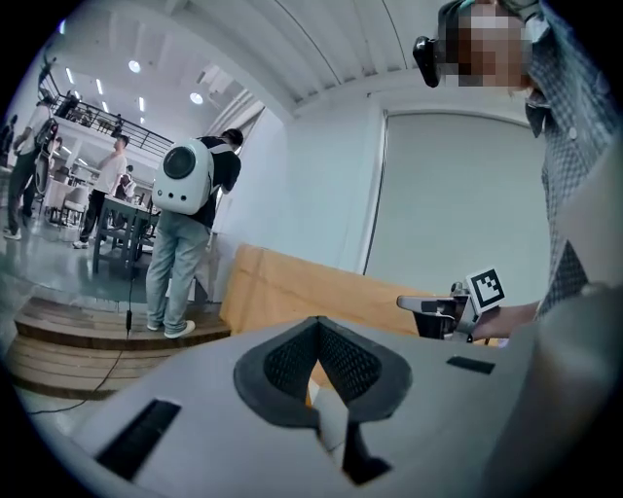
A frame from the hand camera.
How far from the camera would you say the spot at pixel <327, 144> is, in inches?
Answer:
around 45.2 in
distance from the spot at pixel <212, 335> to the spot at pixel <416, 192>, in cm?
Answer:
around 191.4 cm
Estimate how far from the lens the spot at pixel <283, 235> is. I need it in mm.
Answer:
around 1178 mm
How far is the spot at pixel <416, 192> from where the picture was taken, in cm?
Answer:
around 86.7 cm
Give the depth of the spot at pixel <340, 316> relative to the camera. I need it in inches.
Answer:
around 29.8 in
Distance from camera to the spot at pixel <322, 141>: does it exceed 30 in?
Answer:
yes
